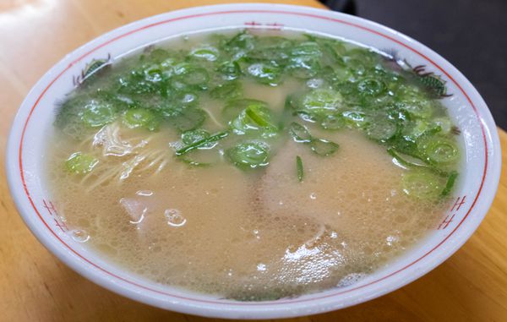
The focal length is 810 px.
[request] What depth would a depth sensor at the camera report for the point at (x=101, y=152)? Give it in inches. Digits only.
[reply] 13.8
[request] Estimate, in the real 3D scene, the distance from the cloudy soup @ (x=253, y=161) to the point at (x=167, y=150). Give it in inches. Digits only.
[reply] 1.5
[request] Give an estimate of the distance between the point at (x=323, y=62) and the point at (x=101, y=152). Give it in inches. Digits only.
[reply] 4.7
[request] Is the gap between the camera and the point at (x=273, y=57) smaller than 30 inches? Yes or no?
[reply] yes
[request] The point at (x=323, y=62): how much farther than the cloudy soup @ (x=253, y=161)? Give it in inches. Digits only.
[reply] 2.1
